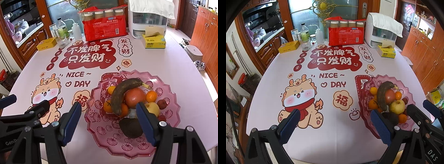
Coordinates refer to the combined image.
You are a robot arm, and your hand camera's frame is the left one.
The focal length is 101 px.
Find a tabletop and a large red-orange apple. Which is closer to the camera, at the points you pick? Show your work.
Tabletop: at (182, 65), depth: about 42.9 cm
Large red-orange apple: at (134, 96), depth: about 29.0 cm
Comparison: 29.0 < 42.9
Answer: large red-orange apple
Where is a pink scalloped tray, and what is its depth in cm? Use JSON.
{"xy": [170, 95], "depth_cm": 27.0}
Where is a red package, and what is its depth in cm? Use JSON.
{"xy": [104, 29], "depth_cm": 60.4}
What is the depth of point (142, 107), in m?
0.103
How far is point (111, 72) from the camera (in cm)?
44.7
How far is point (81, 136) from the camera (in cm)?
27.7
